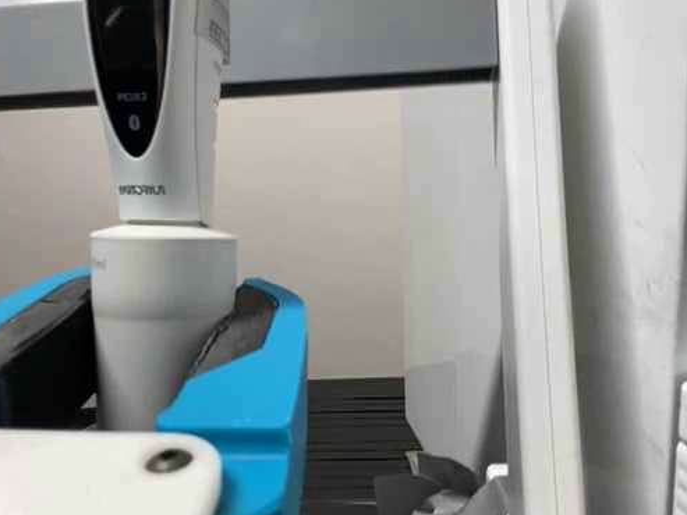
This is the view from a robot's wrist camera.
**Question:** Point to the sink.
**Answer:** I don't see any sink in this image.

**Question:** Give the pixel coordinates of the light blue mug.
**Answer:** No light blue mug in view, so I can't say.

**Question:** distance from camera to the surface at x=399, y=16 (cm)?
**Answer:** around 22.9 centimetres

